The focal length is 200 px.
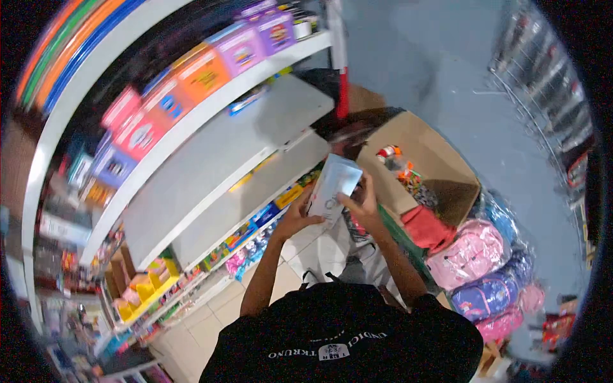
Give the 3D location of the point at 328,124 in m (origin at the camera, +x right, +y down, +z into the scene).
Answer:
(0.148, -0.368, 0.978)

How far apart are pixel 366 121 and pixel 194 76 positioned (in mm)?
854

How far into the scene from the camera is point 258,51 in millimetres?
297

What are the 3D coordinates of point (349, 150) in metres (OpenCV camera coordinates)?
(0.266, -0.239, 1.033)

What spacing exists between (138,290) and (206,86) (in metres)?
1.03

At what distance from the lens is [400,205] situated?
2.187 feet

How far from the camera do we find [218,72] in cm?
27.6

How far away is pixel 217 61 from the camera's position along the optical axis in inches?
10.15

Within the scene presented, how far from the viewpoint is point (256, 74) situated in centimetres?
34.3

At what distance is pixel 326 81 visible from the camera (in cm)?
88.8

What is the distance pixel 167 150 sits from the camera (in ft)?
1.05

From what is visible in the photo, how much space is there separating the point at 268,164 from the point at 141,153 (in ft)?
1.99

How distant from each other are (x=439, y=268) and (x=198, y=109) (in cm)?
108.4

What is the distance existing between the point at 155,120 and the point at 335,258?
135.7 cm

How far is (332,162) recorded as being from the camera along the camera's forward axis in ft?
1.29

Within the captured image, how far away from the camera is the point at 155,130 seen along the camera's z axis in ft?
0.90

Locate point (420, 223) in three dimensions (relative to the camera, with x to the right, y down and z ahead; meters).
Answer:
(0.444, 0.107, 0.622)

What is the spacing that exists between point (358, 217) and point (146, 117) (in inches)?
18.07
